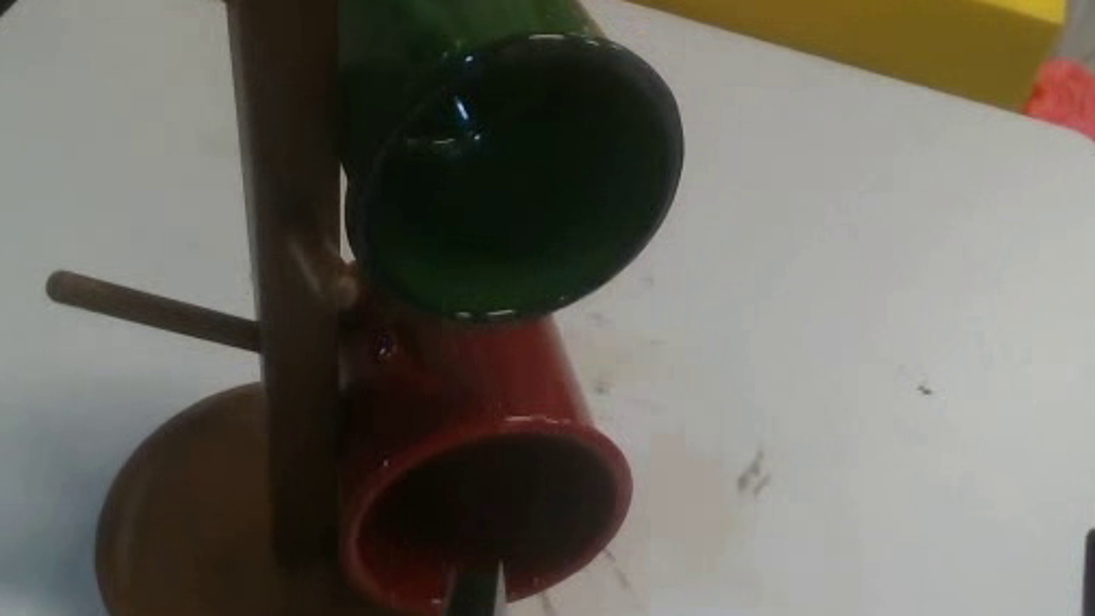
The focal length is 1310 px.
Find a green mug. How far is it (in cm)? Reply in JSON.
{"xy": [510, 142], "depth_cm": 39.3}
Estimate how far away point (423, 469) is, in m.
0.490
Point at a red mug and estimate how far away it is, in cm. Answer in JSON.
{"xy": [475, 463], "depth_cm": 49.5}
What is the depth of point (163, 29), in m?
0.705
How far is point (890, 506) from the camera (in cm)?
56.5
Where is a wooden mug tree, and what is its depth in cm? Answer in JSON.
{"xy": [222, 582], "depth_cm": 48.6}
